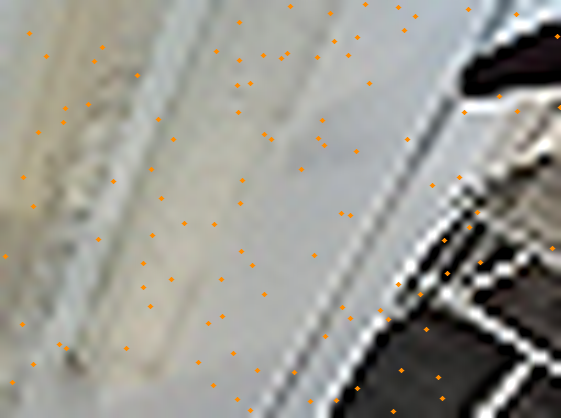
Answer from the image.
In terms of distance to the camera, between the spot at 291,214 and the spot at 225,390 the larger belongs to the spot at 225,390.
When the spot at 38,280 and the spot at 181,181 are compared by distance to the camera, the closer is the spot at 38,280.
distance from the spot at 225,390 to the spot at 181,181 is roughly 250 mm
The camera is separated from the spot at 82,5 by 243 mm.
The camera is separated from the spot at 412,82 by 490 mm.
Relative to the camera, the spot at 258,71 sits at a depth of 301 mm.
